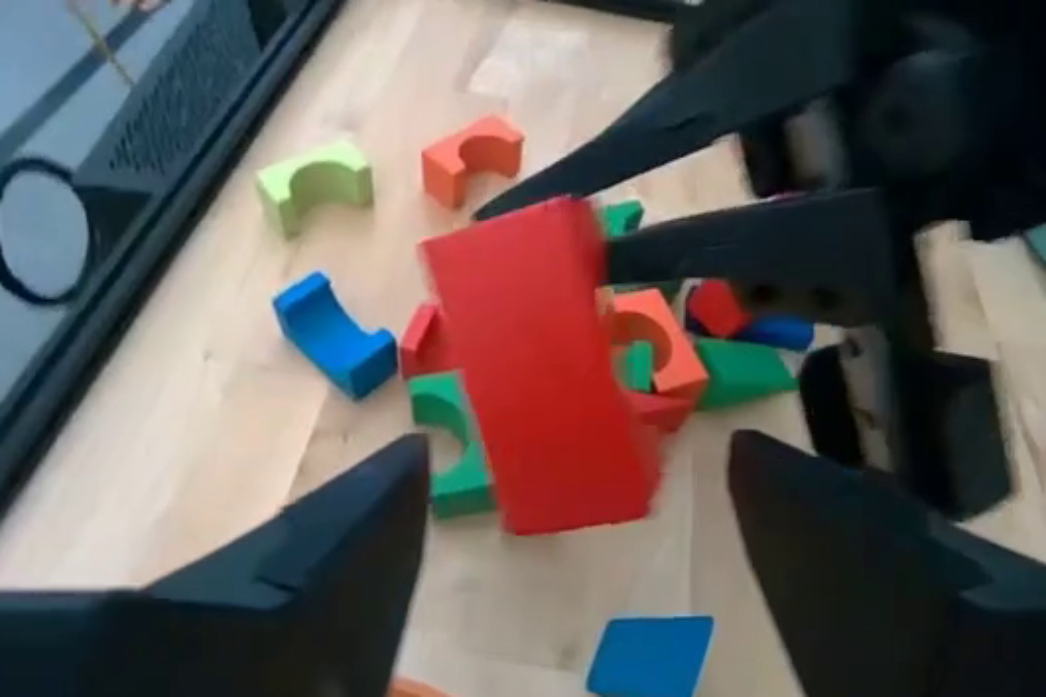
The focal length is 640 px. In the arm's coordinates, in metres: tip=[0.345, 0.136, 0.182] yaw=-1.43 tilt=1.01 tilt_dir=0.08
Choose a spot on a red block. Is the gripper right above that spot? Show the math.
Red block: at (546, 375)
Where the gripper would land: (568, 505)
Offset right in the image ≈ -0.006 m
Offset up in the image ≈ 0.018 m
Image right, in the arm's axes = (cos(yaw), sin(yaw)) = (cos(-1.43), sin(-1.43)) = (0.140, -0.990)
Image up, in the arm's axes = (-sin(yaw), cos(yaw)) = (0.990, 0.140)
Move = offset right × image right + offset up × image up = -0.006 × (0.140, -0.990) + 0.018 × (0.990, 0.140) = (0.017, 0.008) m
New position = tip + move = (0.345, 0.136) + (0.017, 0.008) = (0.362, 0.144) m
Length of the move = √(0.017² + 0.008²) = 0.019 m
Lined up (within 0.02 m)? 0.019 < 0.02, so yes
